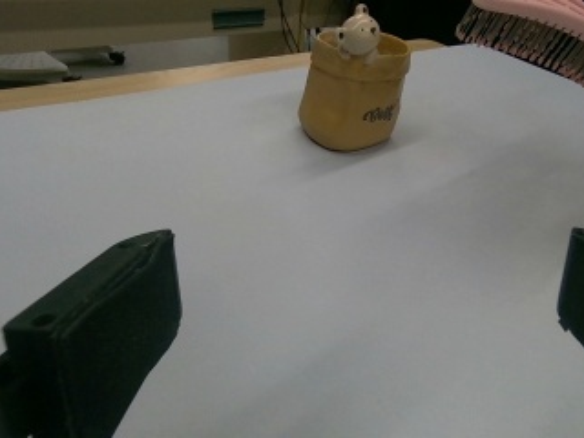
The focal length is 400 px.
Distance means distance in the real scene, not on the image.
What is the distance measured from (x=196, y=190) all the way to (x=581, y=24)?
243 mm

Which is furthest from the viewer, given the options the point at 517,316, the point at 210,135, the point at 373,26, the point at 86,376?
the point at 210,135

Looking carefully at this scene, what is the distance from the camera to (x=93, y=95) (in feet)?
1.348

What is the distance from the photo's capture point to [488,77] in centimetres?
50.7

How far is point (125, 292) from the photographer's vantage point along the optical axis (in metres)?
0.072

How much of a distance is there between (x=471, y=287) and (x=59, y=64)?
1.914 m

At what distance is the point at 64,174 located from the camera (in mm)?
274

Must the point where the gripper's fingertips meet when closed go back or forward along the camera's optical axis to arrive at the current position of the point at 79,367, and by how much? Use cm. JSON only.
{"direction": "back", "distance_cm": 5.0}

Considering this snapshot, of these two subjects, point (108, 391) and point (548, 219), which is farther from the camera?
point (548, 219)

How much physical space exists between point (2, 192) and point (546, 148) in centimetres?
43.8

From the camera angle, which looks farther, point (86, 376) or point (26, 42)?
point (26, 42)

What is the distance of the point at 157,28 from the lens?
1364 mm

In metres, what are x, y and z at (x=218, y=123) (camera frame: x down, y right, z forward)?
(-0.082, -0.062, 0.346)

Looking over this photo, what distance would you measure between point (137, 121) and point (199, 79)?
5.93 inches

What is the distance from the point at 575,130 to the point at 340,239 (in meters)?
0.336

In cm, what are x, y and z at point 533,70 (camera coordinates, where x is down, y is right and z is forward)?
(-22.1, 35.9, 55.5)

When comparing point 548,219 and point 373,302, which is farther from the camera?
point 548,219

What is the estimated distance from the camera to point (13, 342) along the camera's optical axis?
0.191 ft

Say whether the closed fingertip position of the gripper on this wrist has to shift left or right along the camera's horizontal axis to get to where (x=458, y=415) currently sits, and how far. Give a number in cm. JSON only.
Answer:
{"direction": "right", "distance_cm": 5.1}

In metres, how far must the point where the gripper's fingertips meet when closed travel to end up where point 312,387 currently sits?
0.087

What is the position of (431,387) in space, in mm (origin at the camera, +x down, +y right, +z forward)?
(75, 62, 171)

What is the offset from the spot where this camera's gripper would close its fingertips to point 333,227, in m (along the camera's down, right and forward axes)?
(-0.002, 0.007, 0.139)

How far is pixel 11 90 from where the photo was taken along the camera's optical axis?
40.2cm

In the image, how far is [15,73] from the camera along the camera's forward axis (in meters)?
1.611

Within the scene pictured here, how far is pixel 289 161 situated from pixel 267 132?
0.048 metres

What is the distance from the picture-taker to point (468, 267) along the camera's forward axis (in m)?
0.231

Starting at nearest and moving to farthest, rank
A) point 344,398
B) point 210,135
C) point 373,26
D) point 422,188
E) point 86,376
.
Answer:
1. point 86,376
2. point 344,398
3. point 373,26
4. point 422,188
5. point 210,135
